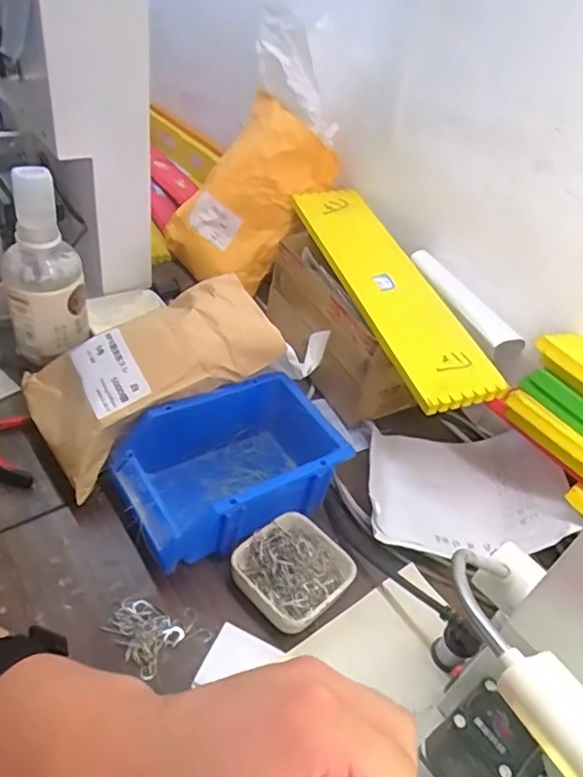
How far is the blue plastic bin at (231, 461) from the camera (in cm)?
52.2
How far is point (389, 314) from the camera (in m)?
0.595
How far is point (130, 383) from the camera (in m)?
0.503
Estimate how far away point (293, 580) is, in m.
0.464
